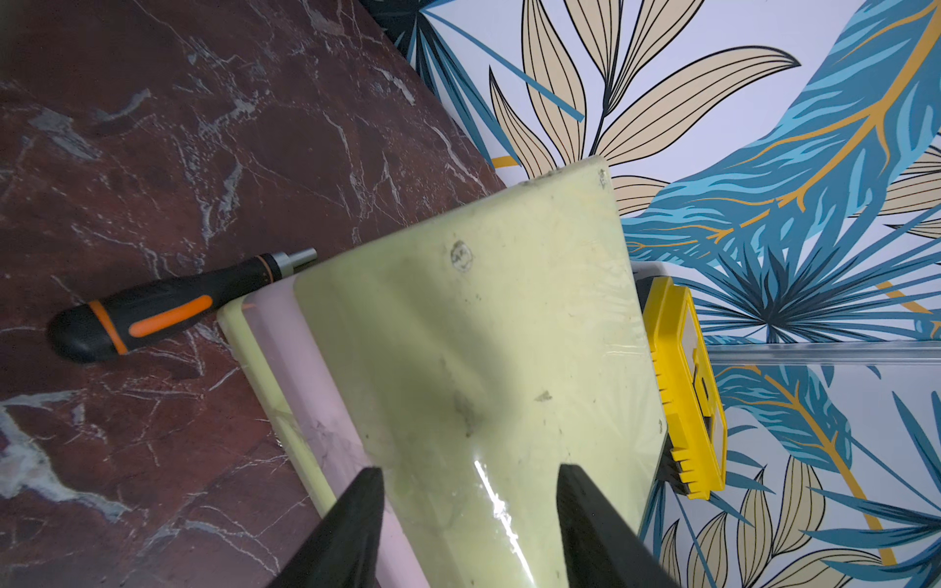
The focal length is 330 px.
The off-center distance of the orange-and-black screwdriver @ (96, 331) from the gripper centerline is 20 centimeters left.
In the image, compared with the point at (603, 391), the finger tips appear lower.
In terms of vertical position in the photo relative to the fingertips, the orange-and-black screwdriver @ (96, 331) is further up.
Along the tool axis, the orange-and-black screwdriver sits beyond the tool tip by 9 centimeters.
